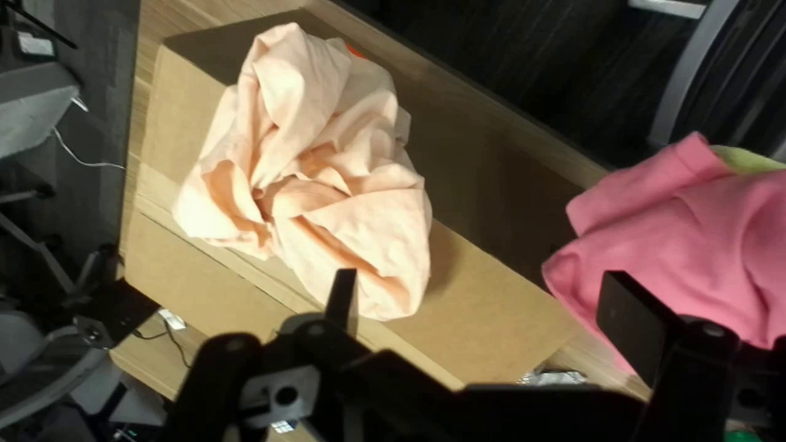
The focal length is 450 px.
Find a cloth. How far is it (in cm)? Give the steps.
Location: (304, 194)
Edge pixels: (215, 113), (430, 221)
Apparent size = √((430 - 215)² + (221 - 113)²) = 241 px
True size ≈ 19.4 cm
Distance = focal length · true size / apparent size = 450 · 19.4 / 241 = 36.2 cm
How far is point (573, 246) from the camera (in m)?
0.249
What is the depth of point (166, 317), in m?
1.100
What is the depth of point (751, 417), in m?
0.113
